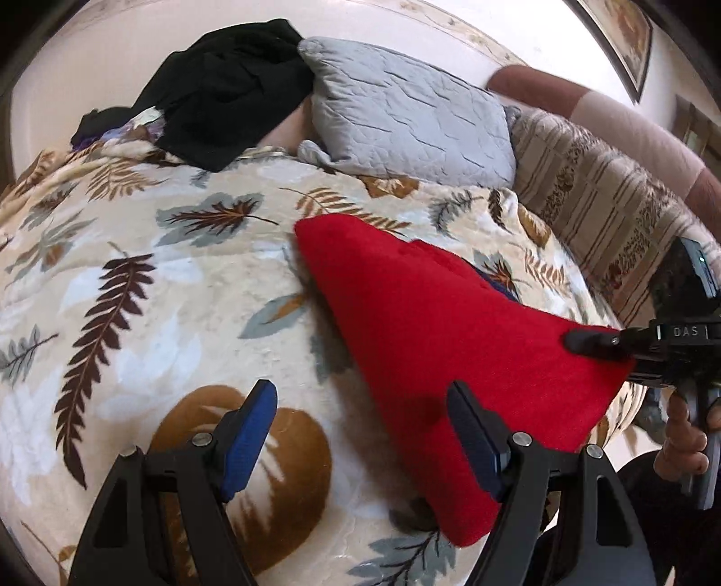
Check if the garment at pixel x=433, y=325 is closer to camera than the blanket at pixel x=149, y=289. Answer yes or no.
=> yes
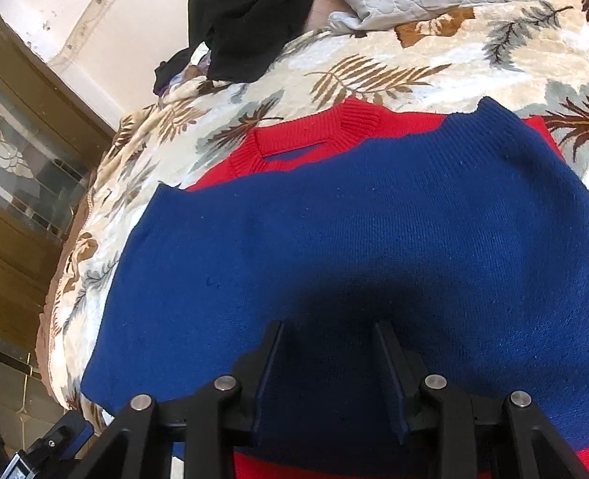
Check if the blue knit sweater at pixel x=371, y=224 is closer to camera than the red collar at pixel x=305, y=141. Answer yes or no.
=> yes
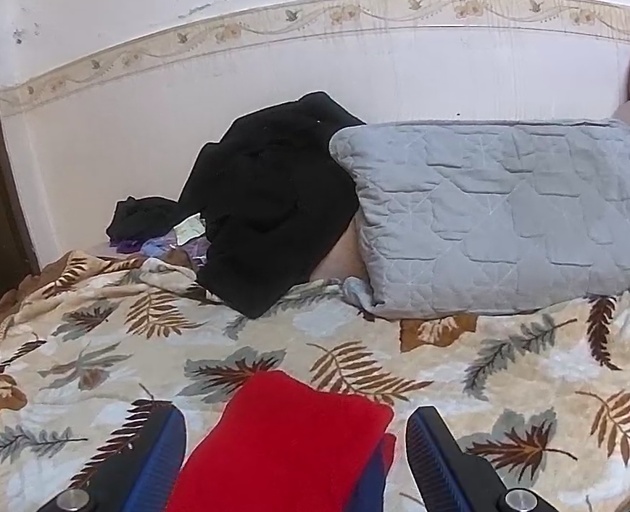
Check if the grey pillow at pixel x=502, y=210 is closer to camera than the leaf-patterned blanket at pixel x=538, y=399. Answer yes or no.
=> no
